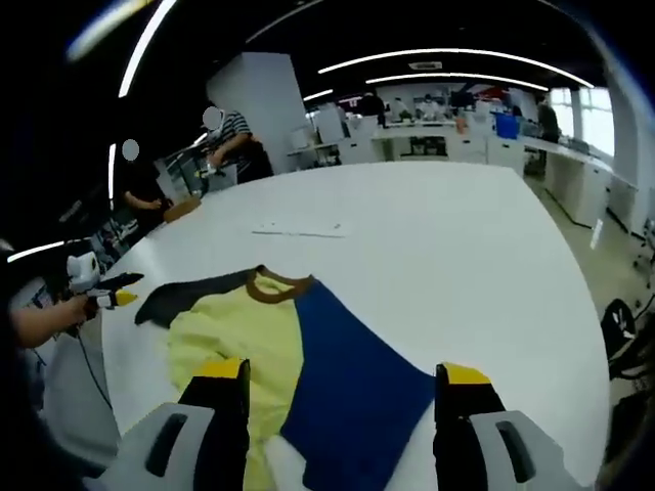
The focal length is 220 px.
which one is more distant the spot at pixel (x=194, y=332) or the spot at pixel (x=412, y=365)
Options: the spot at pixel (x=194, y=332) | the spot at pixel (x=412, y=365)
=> the spot at pixel (x=194, y=332)
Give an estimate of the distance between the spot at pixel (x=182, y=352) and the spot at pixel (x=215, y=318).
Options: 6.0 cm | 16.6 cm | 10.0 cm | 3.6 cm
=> 10.0 cm
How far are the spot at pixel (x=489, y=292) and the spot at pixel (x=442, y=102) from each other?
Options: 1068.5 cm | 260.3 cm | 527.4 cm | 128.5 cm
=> 527.4 cm
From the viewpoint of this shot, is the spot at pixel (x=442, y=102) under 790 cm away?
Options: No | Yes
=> Yes
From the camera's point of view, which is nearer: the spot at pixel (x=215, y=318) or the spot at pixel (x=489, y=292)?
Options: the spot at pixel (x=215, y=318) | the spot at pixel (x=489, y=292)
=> the spot at pixel (x=489, y=292)
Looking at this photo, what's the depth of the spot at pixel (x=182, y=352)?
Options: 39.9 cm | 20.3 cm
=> 20.3 cm
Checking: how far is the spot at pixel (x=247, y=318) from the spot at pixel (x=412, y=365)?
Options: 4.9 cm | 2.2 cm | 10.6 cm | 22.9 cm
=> 22.9 cm
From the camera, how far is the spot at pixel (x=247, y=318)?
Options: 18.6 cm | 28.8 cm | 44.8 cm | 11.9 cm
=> 28.8 cm
